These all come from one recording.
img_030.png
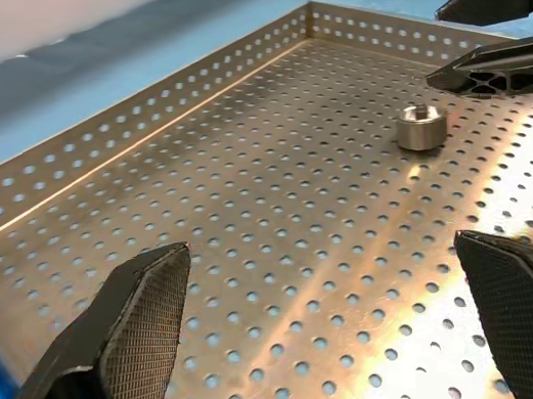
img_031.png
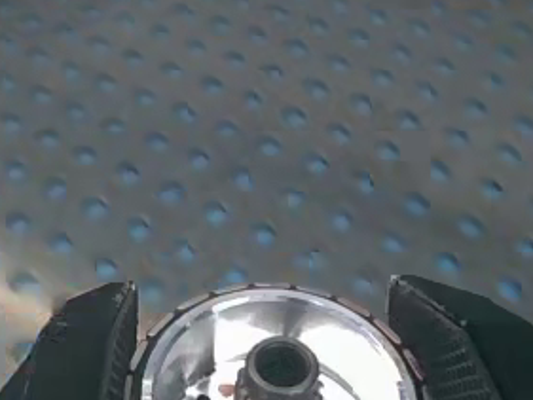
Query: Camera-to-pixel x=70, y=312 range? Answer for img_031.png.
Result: 8.7 centimetres
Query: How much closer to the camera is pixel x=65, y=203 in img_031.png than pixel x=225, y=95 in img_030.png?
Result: 13.8 centimetres
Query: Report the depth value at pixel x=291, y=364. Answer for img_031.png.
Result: 8.1 centimetres
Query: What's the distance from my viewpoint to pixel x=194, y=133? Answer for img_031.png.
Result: 24.4 centimetres
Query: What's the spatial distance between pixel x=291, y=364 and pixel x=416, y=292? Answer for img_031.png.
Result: 2.2 centimetres
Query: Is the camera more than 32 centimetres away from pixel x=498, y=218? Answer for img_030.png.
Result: no
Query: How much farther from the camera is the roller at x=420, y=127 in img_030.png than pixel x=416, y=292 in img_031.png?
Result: 17.5 centimetres
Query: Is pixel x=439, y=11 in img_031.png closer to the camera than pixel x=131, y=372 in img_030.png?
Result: no
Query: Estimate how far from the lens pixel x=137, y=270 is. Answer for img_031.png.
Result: 20.7 centimetres
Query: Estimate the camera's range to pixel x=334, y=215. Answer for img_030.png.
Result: 24.5 centimetres
